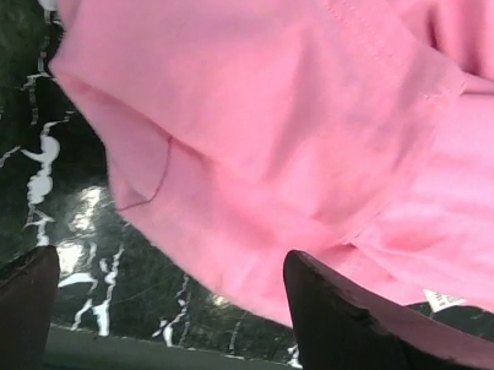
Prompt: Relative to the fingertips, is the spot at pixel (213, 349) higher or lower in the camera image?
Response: lower

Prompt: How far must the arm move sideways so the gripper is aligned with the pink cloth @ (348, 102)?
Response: right: 6.9 cm

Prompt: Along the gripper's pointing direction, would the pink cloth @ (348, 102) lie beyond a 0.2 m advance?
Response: no

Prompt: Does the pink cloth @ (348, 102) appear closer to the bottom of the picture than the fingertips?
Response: no

